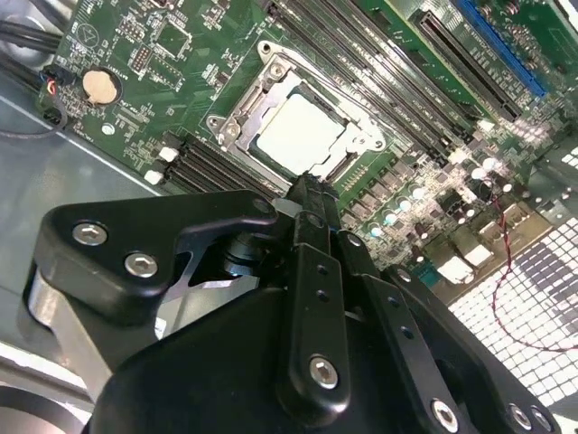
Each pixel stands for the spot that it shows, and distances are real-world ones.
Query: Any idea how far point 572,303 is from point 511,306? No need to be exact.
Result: 0.03 metres.
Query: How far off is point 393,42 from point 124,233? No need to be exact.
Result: 0.19 metres.
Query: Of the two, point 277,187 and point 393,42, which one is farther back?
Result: Point 277,187.
